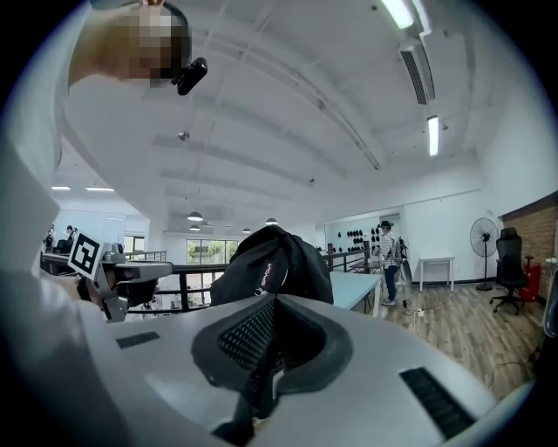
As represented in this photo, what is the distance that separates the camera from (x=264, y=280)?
0.262 m

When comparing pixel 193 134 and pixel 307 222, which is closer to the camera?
pixel 193 134

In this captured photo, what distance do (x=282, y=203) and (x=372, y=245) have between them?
465.3 centimetres

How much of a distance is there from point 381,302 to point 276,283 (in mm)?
2898

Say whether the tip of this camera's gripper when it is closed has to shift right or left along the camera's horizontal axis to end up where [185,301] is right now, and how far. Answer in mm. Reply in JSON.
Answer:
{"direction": "left", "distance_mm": 829}

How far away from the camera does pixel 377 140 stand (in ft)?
7.478

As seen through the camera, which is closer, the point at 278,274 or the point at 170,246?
the point at 278,274

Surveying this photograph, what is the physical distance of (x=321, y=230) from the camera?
579.8 cm

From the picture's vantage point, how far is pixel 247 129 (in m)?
2.479

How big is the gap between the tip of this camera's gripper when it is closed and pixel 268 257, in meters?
0.195

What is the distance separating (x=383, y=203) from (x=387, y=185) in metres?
0.561

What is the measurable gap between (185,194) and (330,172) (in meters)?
5.660

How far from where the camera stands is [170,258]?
582.2 cm

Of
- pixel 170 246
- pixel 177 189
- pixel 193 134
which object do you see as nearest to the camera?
pixel 193 134

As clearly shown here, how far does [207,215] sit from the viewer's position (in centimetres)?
608.3

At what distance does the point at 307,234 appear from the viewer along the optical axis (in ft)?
18.649

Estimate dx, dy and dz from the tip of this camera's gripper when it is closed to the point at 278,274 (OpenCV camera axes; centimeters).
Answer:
(0.7, 4.9, 16.8)

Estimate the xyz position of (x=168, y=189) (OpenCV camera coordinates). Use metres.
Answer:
(-4.476, -1.519, 4.343)

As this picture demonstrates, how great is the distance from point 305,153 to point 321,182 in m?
2.249

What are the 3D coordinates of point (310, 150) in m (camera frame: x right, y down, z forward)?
(0.835, -1.994, 3.100)

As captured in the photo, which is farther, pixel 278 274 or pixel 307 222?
pixel 307 222

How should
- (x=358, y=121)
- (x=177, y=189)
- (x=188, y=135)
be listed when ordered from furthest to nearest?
(x=177, y=189)
(x=358, y=121)
(x=188, y=135)

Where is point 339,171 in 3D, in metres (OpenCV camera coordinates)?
(1.981, -1.812, 3.884)

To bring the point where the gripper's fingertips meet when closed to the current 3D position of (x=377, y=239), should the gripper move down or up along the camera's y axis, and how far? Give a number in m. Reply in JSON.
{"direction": "down", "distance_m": 0.446}

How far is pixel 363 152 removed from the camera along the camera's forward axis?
2.654 m

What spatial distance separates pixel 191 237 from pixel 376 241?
28.349ft

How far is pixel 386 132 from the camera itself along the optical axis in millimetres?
1988
